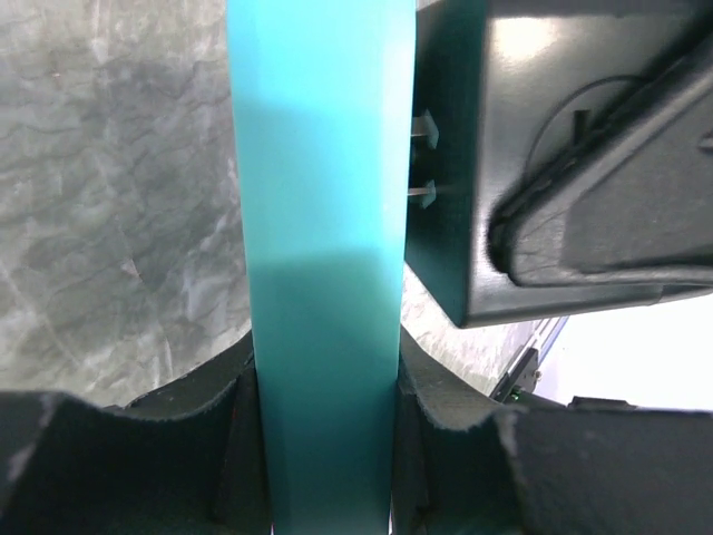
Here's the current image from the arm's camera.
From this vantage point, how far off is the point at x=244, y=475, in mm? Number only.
85
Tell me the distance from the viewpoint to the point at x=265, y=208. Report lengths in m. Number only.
0.078
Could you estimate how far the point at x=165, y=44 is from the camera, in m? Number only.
0.158
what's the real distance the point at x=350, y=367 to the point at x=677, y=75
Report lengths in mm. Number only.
75
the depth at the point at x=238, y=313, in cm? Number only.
20.6
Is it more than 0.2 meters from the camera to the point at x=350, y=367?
no
